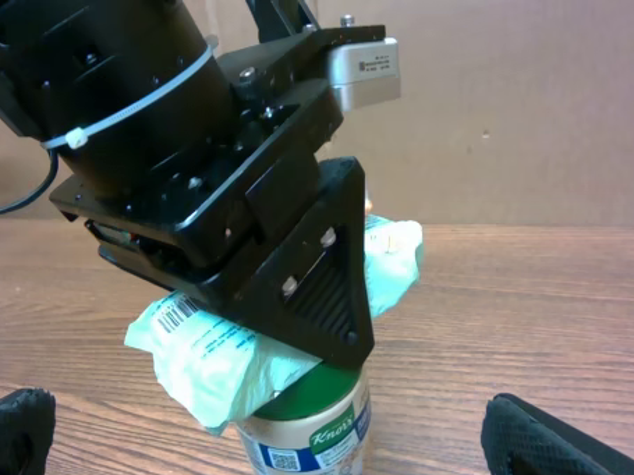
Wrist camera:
the printed barcode seen at (176,315) left/right of gripper	left
required lateral move for the pack seen at (204,364)	left
forward gripper travel left to the printed barcode seen at (176,315)	2.2 inches
end effector to the pack seen at (204,364) axial	1.6 inches
